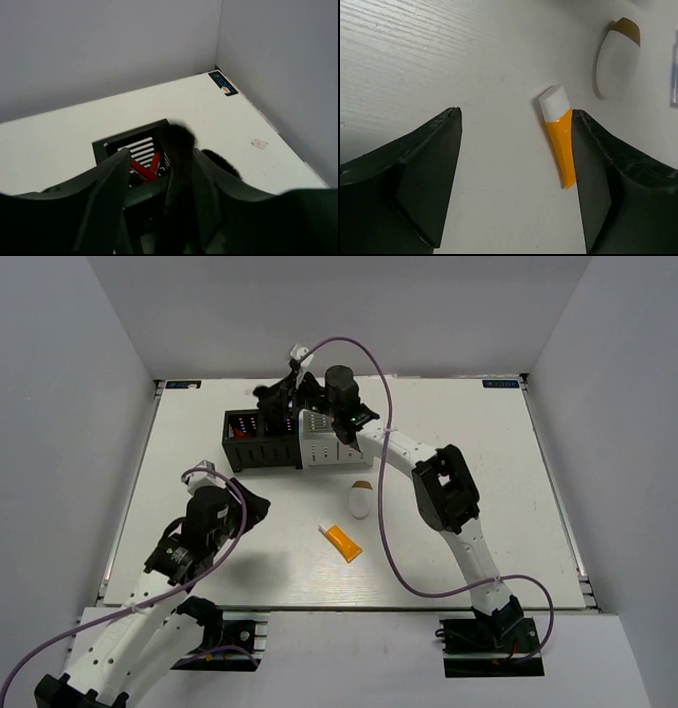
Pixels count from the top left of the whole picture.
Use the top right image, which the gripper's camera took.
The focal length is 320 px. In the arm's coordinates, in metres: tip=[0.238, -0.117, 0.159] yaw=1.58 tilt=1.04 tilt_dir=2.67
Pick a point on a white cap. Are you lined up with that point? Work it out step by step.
White cap: pixel (555, 104)
Where the gripper would land if lowered straight down: (410, 98)
Gap right in the image ≈ 0.140 m
Gap up in the image ≈ -0.010 m
Image right, in the arm's axes = (cos(yaw), sin(yaw)) = (cos(1.58), sin(1.58)) = (-0.009, 1.000)
Image up, in the arm's axes = (-sin(yaw), cos(yaw)) = (-1.000, -0.009)
Move = gap right × image right + gap up × image up = 0.140 × (-0.009, 1.000) + (-0.010) × (-1.000, -0.009) = (0.009, 0.140) m
Target = tip + move = (0.238, -0.117) + (0.009, 0.140) = (0.247, 0.023) m
Length of the move = √(0.009² + 0.140²) = 0.140 m
Lined up (within 0.02 m)? 0.140 ≥ 0.02, so no
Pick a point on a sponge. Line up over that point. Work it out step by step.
Sponge: pixel (617, 58)
Where the gripper would land if lowered straight down: (410, 98)
Gap right in the image ≈ 0.234 m
Gap up in the image ≈ 0.039 m
Image right, in the arm's axes = (cos(yaw), sin(yaw)) = (cos(1.58), sin(1.58)) = (-0.009, 1.000)
Image up, in the arm's axes = (-sin(yaw), cos(yaw)) = (-1.000, -0.009)
Move = gap right × image right + gap up × image up = 0.234 × (-0.009, 1.000) + 0.039 × (-1.000, -0.009) = (-0.041, 0.234) m
Target = tip + move = (0.238, -0.117) + (-0.041, 0.234) = (0.197, 0.117) m
Length of the move = √((-0.041)² + 0.234²) = 0.238 m
Already lined up (within 0.02 m)? 0.238 ≥ 0.02, so no
